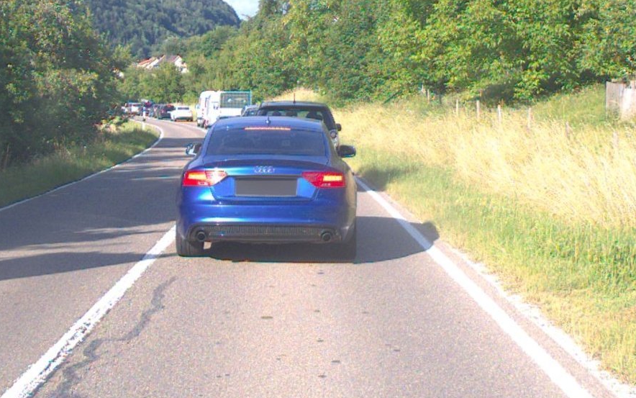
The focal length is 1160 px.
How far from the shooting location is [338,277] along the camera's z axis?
1049 centimetres

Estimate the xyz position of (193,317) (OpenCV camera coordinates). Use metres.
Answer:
(-0.90, 0.80, 8.41)

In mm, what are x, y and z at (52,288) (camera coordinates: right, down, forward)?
(-2201, 700, 9649)

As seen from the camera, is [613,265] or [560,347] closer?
[560,347]

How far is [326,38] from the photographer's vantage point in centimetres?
7035

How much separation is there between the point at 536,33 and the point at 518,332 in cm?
3070

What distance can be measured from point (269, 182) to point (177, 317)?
115 inches

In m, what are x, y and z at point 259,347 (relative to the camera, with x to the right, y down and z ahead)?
(-0.37, 0.90, 7.49)

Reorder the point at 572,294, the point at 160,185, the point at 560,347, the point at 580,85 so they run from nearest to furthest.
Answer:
the point at 560,347 → the point at 572,294 → the point at 160,185 → the point at 580,85

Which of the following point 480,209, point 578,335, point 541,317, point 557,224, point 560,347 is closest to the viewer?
point 560,347

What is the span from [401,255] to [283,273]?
1.88 m

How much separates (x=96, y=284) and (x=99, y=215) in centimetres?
626

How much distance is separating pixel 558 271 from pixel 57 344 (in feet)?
15.9

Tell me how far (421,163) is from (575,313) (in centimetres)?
1778

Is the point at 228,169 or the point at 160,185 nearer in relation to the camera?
the point at 228,169

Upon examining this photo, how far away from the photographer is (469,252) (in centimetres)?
1260

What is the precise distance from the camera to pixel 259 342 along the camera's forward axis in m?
7.59

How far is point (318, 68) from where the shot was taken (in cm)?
7526

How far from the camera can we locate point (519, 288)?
10.00 meters

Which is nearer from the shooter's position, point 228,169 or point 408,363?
point 408,363

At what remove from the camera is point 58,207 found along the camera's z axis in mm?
17507

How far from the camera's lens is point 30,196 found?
1985 centimetres

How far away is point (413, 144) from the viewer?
3130 cm
